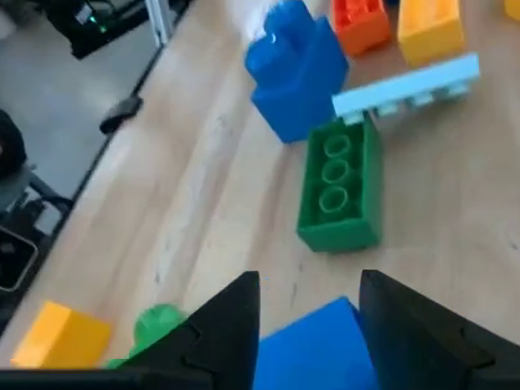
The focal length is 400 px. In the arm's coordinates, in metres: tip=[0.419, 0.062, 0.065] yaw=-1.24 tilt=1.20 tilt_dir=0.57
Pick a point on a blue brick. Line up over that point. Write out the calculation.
Blue brick: at (308, 371)
Where the gripper would land: (352, 333)
Offset right in the image ≈ -0.017 m
Offset up in the image ≈ -0.008 m
Image right, in the arm's axes = (cos(yaw), sin(yaw)) = (cos(-1.24), sin(-1.24)) = (0.325, -0.946)
Image up, in the arm's axes = (-sin(yaw), cos(yaw)) = (0.946, 0.325)
Move = offset right × image right + offset up × image up = -0.017 × (0.325, -0.946) + (-0.008) × (0.946, 0.325) = (-0.013, 0.013) m
Target = tip + move = (0.419, 0.062) + (-0.013, 0.013) = (0.406, 0.075) m
Distance to move = √((-0.013)² + 0.013²) = 0.018 m
Already lined up (within 0.02 m)? 0.018 < 0.02, so yes
